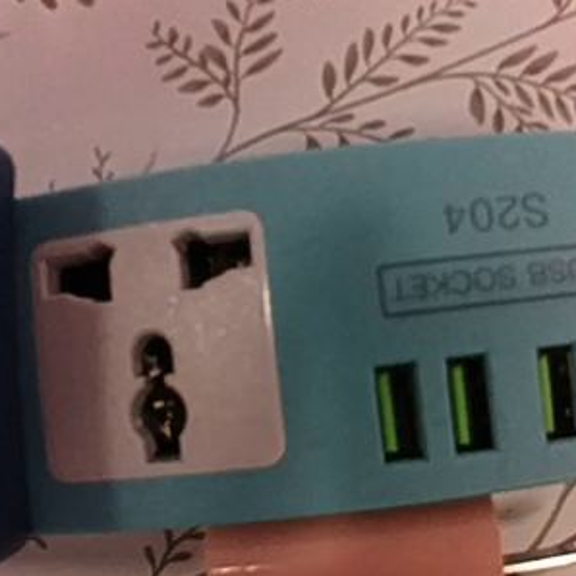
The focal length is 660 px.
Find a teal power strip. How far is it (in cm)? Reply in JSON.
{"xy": [408, 323], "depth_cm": 8.5}
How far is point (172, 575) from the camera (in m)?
0.11
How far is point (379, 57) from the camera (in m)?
0.12
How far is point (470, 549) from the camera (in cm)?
8.8
